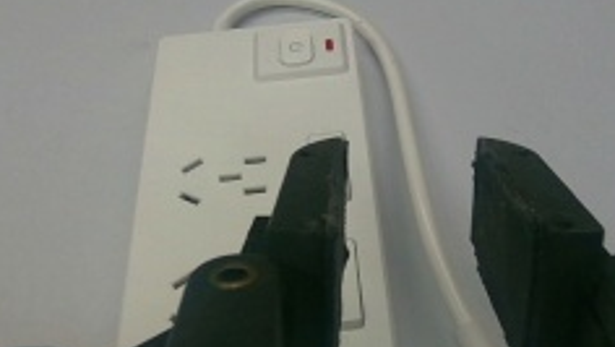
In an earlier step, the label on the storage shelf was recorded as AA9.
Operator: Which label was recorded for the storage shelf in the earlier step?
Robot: AA9
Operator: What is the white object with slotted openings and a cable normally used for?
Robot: It is normally used to supply mains electricity to several devices from one outlet.
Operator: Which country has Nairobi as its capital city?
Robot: Kenya
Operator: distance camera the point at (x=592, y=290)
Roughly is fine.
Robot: 71 millimetres
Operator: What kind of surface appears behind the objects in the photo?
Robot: The objects appear against a plain, pale grey surface.
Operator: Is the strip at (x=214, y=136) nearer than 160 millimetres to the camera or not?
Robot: no
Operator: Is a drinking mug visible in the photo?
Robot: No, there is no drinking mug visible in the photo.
